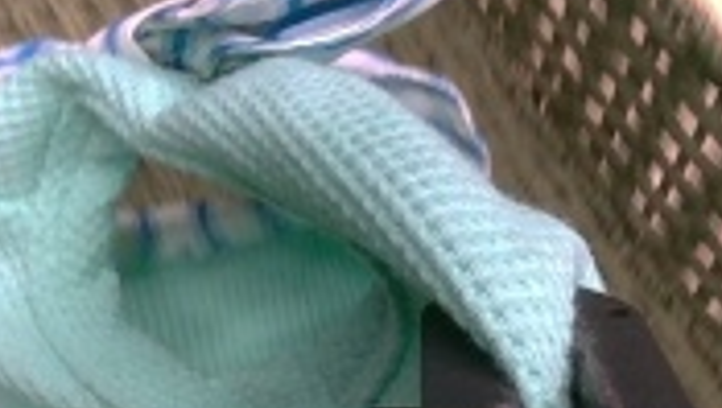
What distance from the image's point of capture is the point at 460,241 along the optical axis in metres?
0.10

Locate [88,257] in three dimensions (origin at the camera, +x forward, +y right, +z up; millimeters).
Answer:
(176, -51, -11)

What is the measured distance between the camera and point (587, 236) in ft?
0.74

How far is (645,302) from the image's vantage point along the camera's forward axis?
0.22 metres

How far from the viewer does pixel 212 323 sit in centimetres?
18.6

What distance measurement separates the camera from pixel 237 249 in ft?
0.63

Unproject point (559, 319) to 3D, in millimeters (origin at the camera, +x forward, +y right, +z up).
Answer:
(95, 22, -13)

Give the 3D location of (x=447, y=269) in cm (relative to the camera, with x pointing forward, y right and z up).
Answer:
(9.6, 0.9, -0.7)

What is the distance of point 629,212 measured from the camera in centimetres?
21.8

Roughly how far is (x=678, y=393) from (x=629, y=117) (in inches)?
5.30

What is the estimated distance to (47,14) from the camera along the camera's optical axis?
25.0 centimetres

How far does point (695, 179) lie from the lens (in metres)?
0.19

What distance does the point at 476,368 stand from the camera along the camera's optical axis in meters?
0.09

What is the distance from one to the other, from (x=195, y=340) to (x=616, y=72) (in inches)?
4.35
